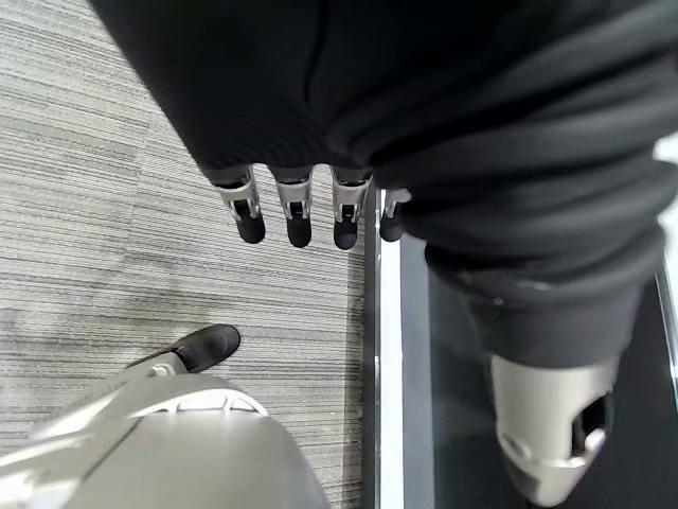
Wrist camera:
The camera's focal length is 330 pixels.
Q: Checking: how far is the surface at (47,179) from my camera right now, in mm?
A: 506
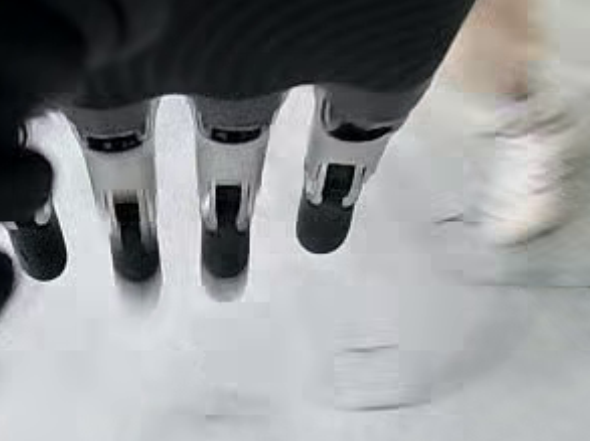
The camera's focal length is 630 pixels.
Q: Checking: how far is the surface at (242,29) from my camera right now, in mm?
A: 73
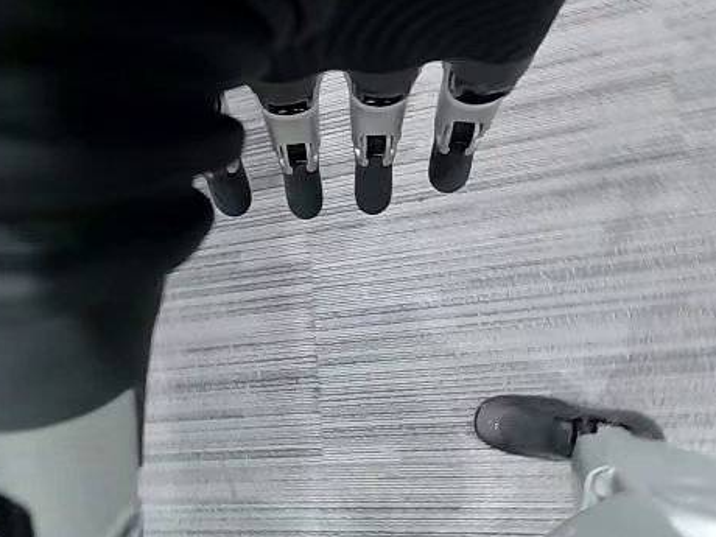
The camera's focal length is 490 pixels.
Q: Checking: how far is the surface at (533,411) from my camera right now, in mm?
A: 538
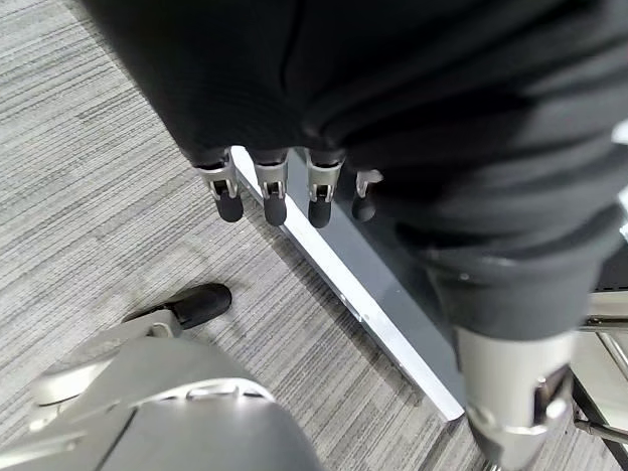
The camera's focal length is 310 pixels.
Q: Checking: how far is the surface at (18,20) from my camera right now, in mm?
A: 542
